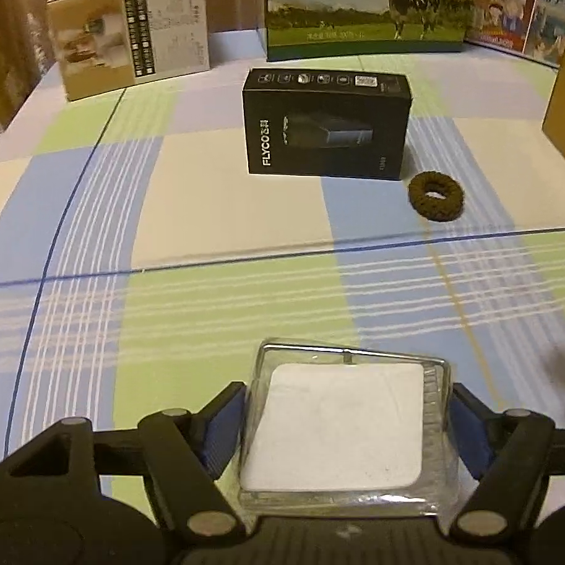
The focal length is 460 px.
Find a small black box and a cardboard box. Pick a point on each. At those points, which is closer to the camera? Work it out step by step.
Small black box: pixel (309, 122), depth ≈ 33.9 cm
Cardboard box: pixel (124, 25), depth ≈ 41.7 cm
Comparison: 33.9 < 41.7
Closer: small black box
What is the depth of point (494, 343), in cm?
28.3
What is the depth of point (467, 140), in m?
0.436
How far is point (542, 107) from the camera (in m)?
0.507
